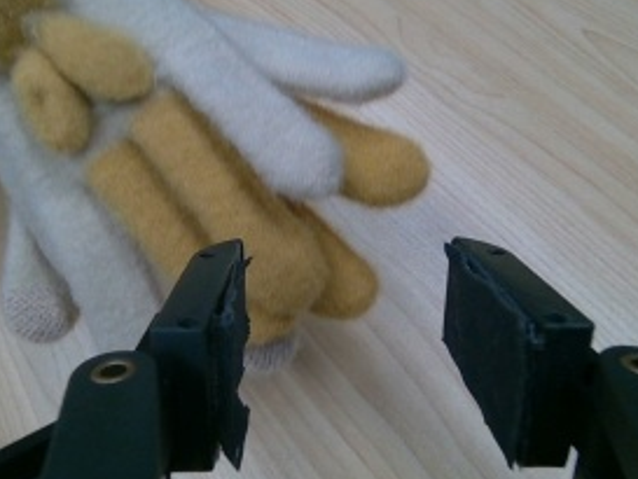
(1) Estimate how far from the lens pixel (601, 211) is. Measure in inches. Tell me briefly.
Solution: Pixel (601, 211) lies at roughly 8.3 in from the camera.
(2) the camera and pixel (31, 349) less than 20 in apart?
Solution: Yes
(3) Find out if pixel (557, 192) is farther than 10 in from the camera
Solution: No
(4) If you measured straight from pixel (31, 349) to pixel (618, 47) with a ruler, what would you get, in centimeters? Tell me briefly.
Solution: The straight-line distance between pixel (31, 349) and pixel (618, 47) is 30.1 cm.
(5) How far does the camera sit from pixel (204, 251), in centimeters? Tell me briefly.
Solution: Seen from the camera, pixel (204, 251) lies at a depth of 9.8 cm.
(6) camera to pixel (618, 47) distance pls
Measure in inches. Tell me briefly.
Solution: Seen from the camera, pixel (618, 47) lies at a depth of 9.9 in.
